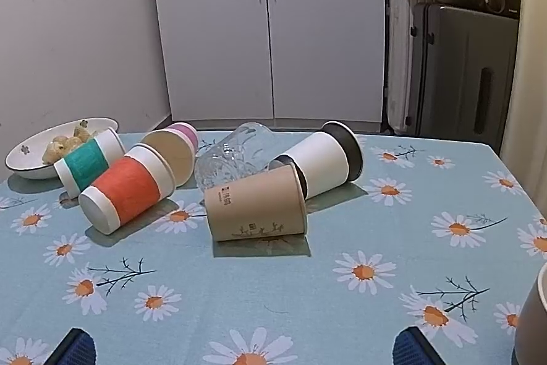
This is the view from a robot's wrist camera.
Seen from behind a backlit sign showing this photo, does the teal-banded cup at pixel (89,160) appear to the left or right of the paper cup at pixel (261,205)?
right
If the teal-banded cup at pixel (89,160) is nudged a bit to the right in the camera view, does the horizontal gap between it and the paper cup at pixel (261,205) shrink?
yes
